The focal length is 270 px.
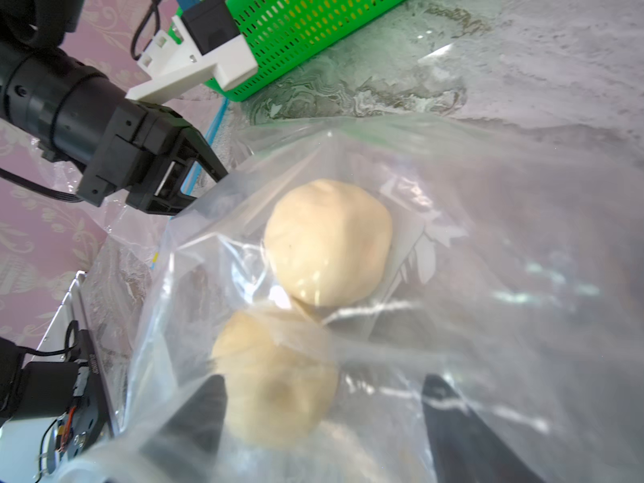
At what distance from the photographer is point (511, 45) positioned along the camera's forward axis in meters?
0.179

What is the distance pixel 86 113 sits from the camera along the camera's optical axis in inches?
6.76

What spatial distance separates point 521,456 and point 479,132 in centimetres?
16.3

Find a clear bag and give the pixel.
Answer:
(478, 250)

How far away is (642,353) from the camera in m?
0.108

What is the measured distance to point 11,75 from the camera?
0.158 m

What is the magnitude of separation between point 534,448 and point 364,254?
4.20 inches

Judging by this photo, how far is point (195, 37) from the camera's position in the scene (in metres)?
0.176

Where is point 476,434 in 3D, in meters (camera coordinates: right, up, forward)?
(0.038, -0.044, 0.068)

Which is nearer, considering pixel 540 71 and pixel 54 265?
pixel 540 71

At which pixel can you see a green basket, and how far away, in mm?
(290,41), 291 mm

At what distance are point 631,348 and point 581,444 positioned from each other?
0.136ft

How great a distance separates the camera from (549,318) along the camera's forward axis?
127 mm

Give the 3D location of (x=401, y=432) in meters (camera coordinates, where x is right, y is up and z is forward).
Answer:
(0.043, -0.096, 0.148)

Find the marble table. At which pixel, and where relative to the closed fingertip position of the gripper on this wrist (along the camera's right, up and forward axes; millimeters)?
(562, 62), offset (141, 147, 62)

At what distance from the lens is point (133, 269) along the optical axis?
1.422 ft

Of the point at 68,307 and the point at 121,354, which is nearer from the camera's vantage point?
the point at 121,354

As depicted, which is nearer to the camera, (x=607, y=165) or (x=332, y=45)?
(x=607, y=165)

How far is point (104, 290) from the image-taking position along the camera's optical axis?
47.4 cm

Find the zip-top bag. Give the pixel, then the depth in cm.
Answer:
[478, 209], 15.9 cm

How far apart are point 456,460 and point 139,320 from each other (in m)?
0.397
